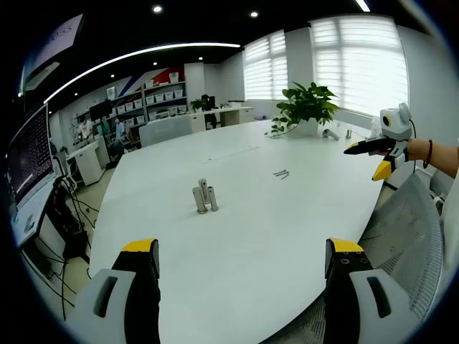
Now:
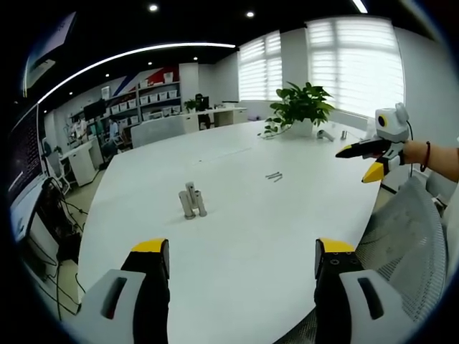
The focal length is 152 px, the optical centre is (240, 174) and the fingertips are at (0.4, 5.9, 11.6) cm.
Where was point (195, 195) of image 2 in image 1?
[208, 191]
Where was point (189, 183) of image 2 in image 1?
[202, 180]
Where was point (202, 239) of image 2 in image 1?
[214, 233]
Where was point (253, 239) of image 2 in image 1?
[263, 234]
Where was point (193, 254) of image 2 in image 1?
[205, 246]
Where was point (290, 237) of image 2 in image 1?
[298, 233]
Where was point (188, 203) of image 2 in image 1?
[201, 199]
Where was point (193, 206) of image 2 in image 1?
[205, 201]
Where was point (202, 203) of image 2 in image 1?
[215, 199]
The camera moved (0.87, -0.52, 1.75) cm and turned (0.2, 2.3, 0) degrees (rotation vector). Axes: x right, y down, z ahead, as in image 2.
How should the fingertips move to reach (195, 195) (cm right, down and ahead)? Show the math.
In image 1: (208, 191)
Lens distortion: small
Without the rotation = (208, 191) rotated by (-0.2, -2.3, 0) degrees = (202, 192)
Shift in x = 202 - 195 = 7 px, too small to triangulate
Depth: about 31.0 cm
Right of the camera: about -9.5 cm
Down from the camera: about 4.3 cm
Offset = (right, down, depth) - fingertips = (-9.5, 4.3, 31.0) - (0.4, 5.9, 11.6) = (-9.9, -1.6, 19.4) cm
Between the fingers? no
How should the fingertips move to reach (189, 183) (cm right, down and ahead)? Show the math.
In image 1: (202, 180)
Lens distortion: small
Without the rotation = (202, 180) rotated by (-0.2, -2.3, 0) degrees = (195, 181)
Shift in x = 195 - 189 = 6 px, too small to triangulate
Depth: about 33.2 cm
Right of the camera: about -11.5 cm
Down from the camera: about 2.0 cm
Offset = (right, down, depth) - fingertips = (-11.5, 2.0, 33.2) - (0.4, 5.9, 11.6) = (-11.9, -3.9, 21.6) cm
Between the fingers? no
